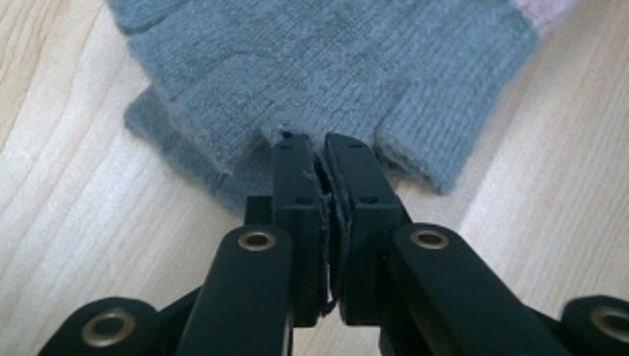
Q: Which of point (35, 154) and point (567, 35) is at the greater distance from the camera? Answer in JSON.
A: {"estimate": "point (567, 35)"}
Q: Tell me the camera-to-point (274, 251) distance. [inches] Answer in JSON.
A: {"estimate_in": 2.9}
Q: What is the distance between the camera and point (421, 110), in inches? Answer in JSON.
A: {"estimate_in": 6.0}
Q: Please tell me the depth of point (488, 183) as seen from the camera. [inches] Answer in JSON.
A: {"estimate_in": 6.6}
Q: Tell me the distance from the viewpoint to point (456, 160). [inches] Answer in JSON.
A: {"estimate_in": 6.3}
